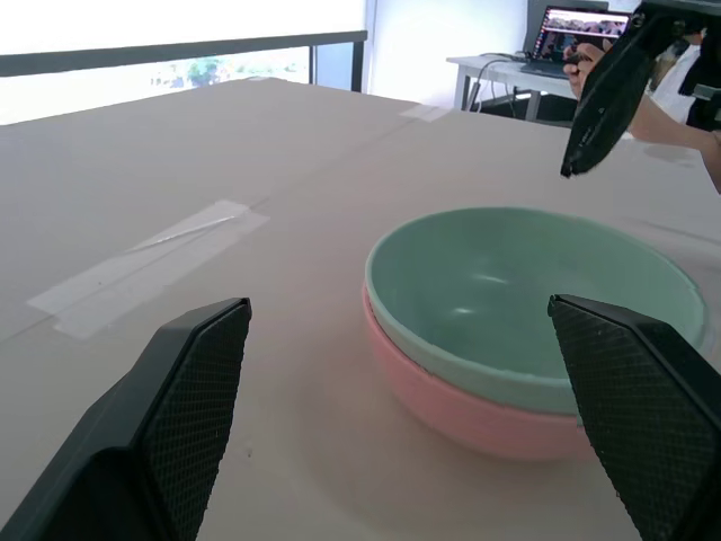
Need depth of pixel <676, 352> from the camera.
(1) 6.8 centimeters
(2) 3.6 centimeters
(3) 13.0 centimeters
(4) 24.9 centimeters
(1) 6.8 centimeters
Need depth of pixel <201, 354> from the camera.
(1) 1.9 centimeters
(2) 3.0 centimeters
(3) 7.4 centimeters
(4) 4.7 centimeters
(3) 7.4 centimeters
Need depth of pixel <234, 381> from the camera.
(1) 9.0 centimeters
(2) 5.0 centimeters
(1) 9.0 centimeters
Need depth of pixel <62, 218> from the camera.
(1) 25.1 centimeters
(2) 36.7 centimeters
(2) 36.7 centimeters
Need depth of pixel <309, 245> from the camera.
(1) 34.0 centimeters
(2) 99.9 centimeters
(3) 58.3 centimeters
(1) 34.0 centimeters
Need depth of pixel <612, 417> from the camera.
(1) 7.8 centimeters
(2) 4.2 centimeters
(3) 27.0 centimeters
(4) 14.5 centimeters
(1) 7.8 centimeters
